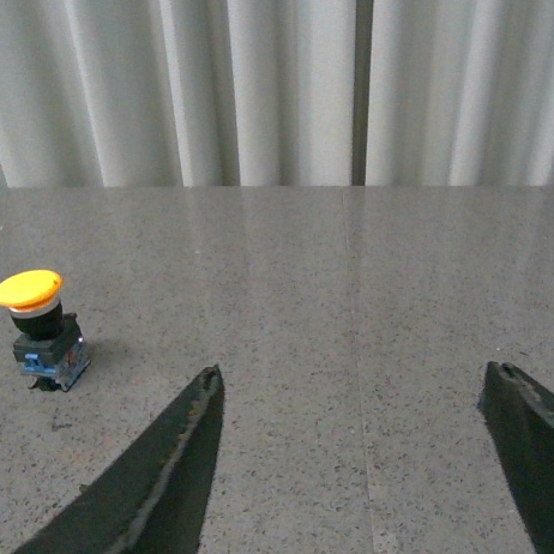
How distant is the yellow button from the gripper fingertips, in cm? 25.6
